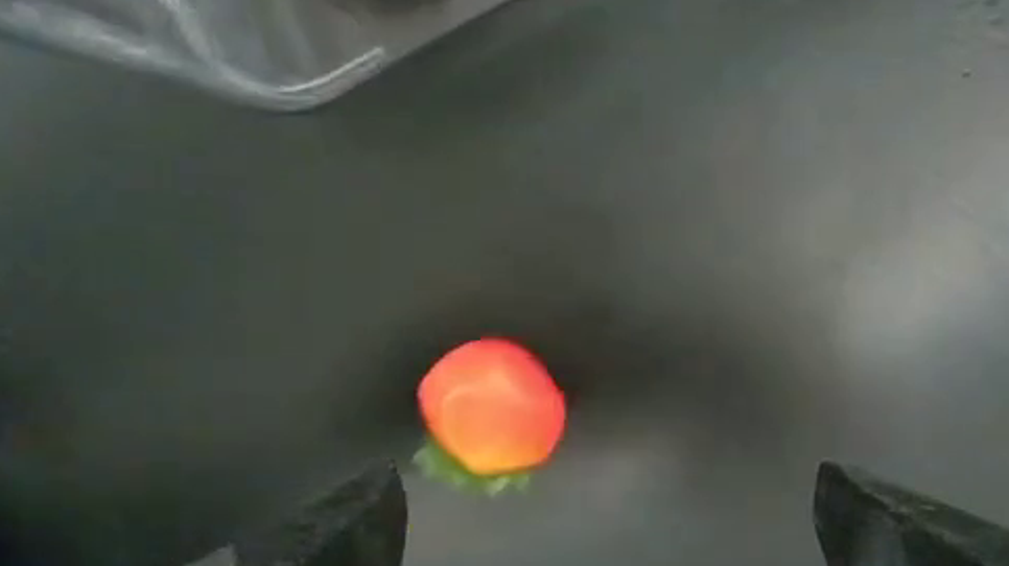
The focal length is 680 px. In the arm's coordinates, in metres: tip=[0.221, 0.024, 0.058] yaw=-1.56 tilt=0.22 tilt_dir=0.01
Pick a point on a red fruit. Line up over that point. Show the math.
Red fruit: pixel (489, 395)
Where the gripper would land: (593, 412)
Error right in the picture: about -0.024 m
Error up in the picture: about 0.009 m
Picture right, in the arm's axes = (cos(yaw), sin(yaw)) = (cos(-1.56), sin(-1.56)) = (0.011, -1.000)
Picture up, in the arm's axes = (-sin(yaw), cos(yaw)) = (1.000, 0.011)
Move = error right * picture right + error up * picture up = -0.024 * (0.011, -1.000) + 0.009 * (1.000, 0.011) = (0.009, 0.024) m
Goal = tip + move = (0.221, 0.024) + (0.009, 0.024) = (0.230, 0.048) m
Length of the move = sqrt(0.009^2 + 0.024^2) = 0.026 m
Lined up before moving (within 0.02 m)? 0.026 >= 0.02, so no
